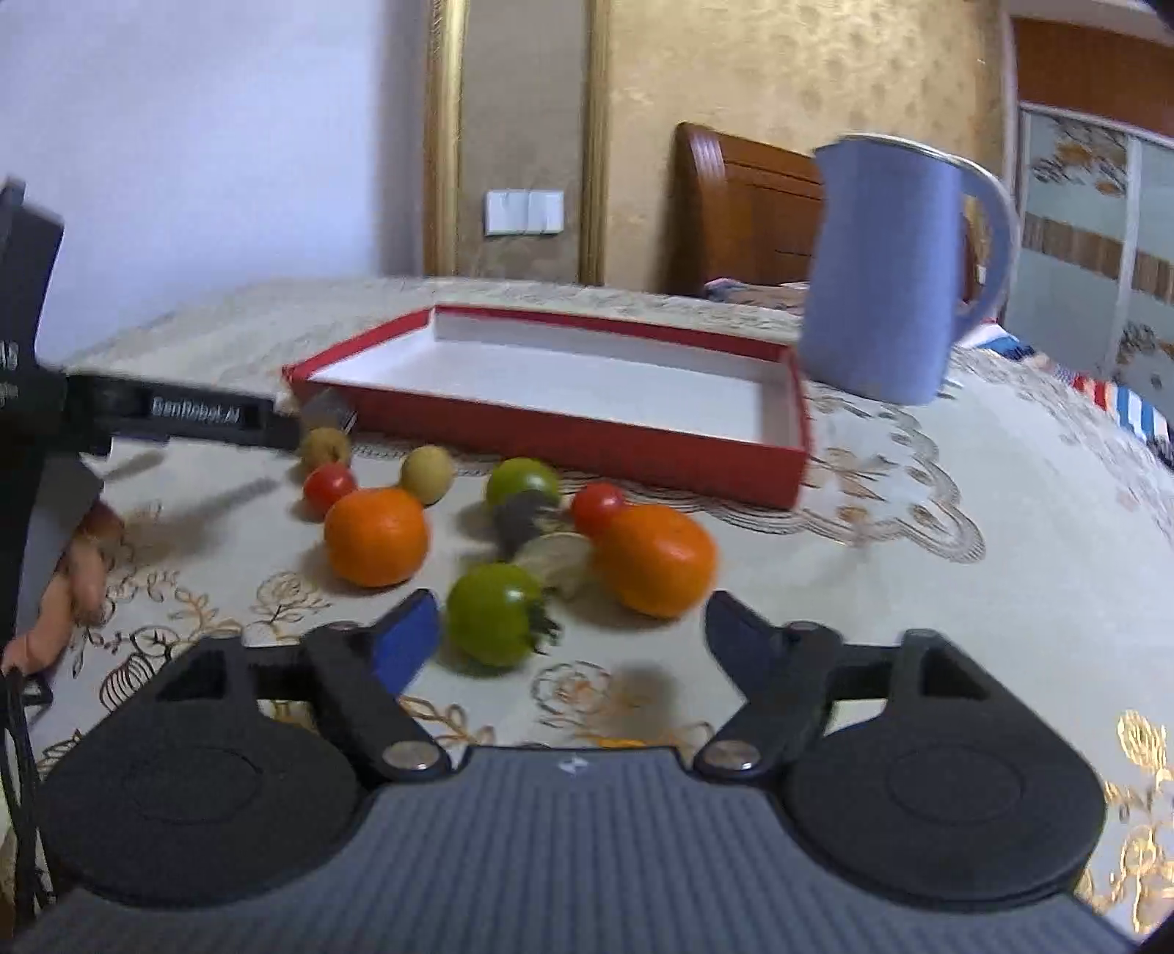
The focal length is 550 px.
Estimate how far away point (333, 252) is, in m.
1.01
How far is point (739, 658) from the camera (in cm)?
11.1
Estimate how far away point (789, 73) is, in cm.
124.4
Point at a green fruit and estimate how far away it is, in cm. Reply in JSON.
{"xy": [495, 614], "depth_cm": 16.3}
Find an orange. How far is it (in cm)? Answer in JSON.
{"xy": [376, 531], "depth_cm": 19.4}
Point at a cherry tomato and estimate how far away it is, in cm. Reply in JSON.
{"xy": [332, 481], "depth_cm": 24.1}
